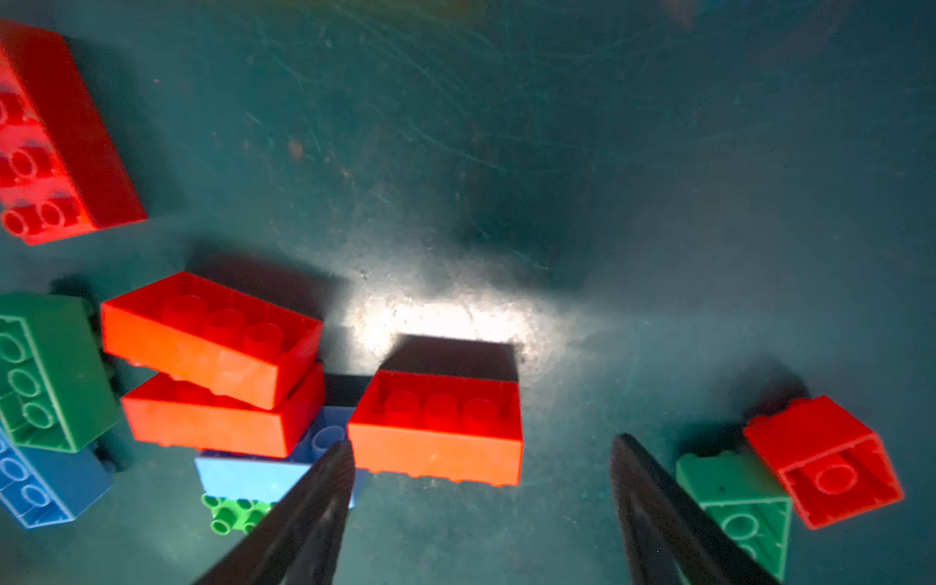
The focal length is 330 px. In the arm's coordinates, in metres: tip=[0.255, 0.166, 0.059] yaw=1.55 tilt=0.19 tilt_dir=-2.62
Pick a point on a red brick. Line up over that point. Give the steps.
Red brick: pixel (435, 435)
Spot straight below the gripper: (471, 396)
Error right in the picture ~ -0.012 m
Error up in the picture ~ -0.006 m
Picture right, in the arm's axes = (cos(yaw), sin(yaw)) = (cos(1.55), sin(1.55)) = (0.021, 1.000)
Picture up, in the arm's axes = (-sin(yaw), cos(yaw)) = (-1.000, 0.021)
Move = error right * picture right + error up * picture up = -0.012 * (0.021, 1.000) + (-0.006) * (-1.000, 0.021) = (0.006, -0.012) m
Target = tip + move = (0.255, 0.166) + (0.006, -0.012) = (0.261, 0.154) m
Length of the move = sqrt(0.006**2 + (-0.012)**2) = 0.013 m
Lined up before moving (within 0.02 m)? 0.013 < 0.02, so yes
